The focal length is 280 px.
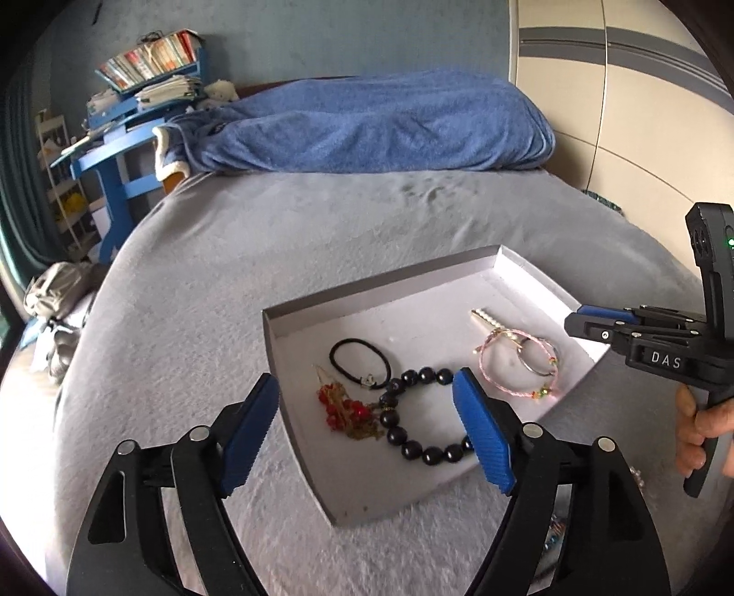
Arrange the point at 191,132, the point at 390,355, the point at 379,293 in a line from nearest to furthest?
the point at 390,355
the point at 379,293
the point at 191,132

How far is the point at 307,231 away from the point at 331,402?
0.310m

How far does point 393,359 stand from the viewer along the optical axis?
0.796ft

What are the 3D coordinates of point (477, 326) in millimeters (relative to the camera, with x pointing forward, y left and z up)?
(269, -111, -23)

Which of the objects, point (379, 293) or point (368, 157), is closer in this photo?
point (379, 293)

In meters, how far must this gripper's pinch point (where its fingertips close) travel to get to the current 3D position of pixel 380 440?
0.085

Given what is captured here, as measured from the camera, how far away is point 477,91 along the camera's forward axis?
2.493 ft

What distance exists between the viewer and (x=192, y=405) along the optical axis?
198 mm

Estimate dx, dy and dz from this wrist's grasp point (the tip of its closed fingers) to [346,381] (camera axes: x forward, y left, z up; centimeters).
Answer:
(9.6, 1.7, -3.0)

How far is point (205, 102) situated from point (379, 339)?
151.8 cm

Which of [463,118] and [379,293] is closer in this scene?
[379,293]

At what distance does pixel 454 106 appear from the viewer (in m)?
0.776

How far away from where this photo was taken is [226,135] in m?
0.676

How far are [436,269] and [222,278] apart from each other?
0.271 metres

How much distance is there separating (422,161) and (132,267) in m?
0.808

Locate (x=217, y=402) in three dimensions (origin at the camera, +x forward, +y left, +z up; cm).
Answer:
(20.4, 12.6, -8.3)

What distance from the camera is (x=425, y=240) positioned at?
0.415m

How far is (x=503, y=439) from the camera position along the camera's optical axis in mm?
70

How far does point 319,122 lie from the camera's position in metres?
0.749

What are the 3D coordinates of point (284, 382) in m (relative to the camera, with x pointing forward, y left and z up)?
(0.221, 0.069, -0.066)

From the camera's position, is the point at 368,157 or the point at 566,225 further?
the point at 368,157

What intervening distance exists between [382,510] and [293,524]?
0.193 ft

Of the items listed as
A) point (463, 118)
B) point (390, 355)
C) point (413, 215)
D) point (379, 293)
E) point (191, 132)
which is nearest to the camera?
point (390, 355)

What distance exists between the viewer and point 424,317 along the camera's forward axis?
11.08 inches

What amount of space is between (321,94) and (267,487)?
113.0 cm

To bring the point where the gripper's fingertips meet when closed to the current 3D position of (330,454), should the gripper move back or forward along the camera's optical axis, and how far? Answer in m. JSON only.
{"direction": "forward", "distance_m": 0.047}

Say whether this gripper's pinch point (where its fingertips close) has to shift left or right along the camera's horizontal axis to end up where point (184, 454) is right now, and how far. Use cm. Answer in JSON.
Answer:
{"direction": "left", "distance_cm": 5.1}
